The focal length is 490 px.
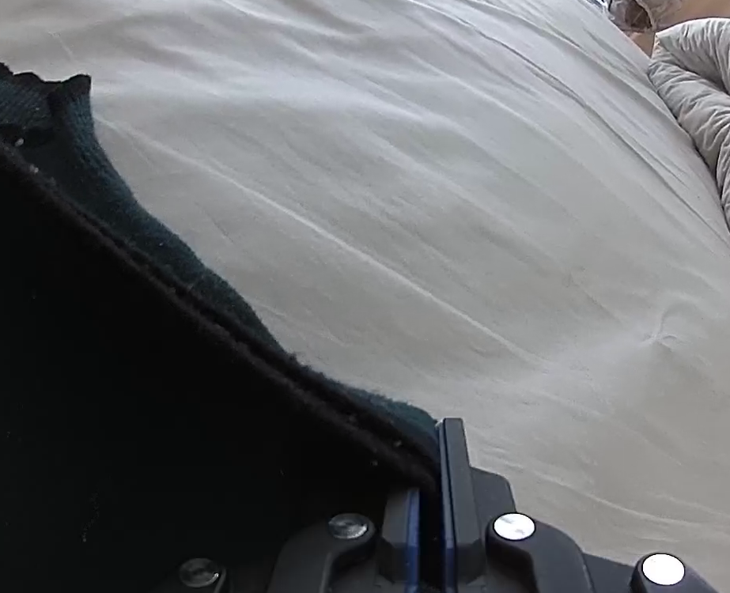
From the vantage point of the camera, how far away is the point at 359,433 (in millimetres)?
107

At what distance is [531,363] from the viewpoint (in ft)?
0.745

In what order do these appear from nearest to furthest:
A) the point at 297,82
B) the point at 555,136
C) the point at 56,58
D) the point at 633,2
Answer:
the point at 56,58 < the point at 297,82 < the point at 555,136 < the point at 633,2

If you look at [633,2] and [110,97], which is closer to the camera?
[110,97]

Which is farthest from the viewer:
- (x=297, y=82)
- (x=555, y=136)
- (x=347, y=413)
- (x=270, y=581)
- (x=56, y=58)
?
(x=555, y=136)

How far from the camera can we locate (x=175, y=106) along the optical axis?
0.659 ft

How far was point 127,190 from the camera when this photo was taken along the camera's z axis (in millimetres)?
161

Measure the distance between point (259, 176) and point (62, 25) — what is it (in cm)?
15.0

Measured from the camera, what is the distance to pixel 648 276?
340mm

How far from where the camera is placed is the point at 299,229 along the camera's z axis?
201 mm

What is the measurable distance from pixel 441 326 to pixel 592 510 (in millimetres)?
118

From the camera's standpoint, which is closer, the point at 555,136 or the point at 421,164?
the point at 421,164

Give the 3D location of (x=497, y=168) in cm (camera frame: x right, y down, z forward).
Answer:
(8.5, -8.4, 30.0)

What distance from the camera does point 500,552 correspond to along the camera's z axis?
0.071m

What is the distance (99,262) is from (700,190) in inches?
28.94

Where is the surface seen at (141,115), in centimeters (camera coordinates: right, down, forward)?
(-10.2, -7.9, 18.9)

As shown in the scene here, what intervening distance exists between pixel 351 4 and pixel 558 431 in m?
0.334

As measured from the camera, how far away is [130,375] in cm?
13.1

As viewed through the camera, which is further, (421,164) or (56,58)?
(421,164)

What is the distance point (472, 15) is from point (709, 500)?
500 millimetres

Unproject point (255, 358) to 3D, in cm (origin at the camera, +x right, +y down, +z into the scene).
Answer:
(-2.7, 1.5, 11.7)

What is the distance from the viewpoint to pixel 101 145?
17.3cm

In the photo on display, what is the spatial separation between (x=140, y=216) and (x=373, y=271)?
0.100 m
